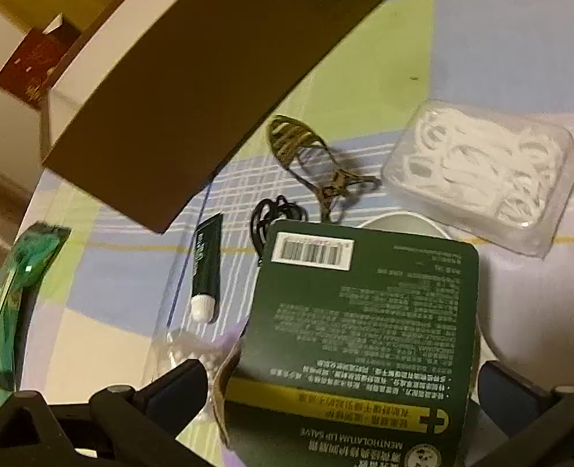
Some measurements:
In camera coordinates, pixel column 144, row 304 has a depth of 30.9 centimeters.
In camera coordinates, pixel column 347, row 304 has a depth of 15.6 centimeters.
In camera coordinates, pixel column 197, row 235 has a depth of 30.1 centimeters.
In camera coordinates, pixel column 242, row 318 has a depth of 24.6 centimeters.
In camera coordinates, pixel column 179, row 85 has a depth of 27.0 centimeters.
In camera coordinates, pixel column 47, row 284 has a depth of 43.3 centimeters.
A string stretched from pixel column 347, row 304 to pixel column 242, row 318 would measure 10.5 centimeters.
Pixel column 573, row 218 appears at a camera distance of 15.8 centimeters.
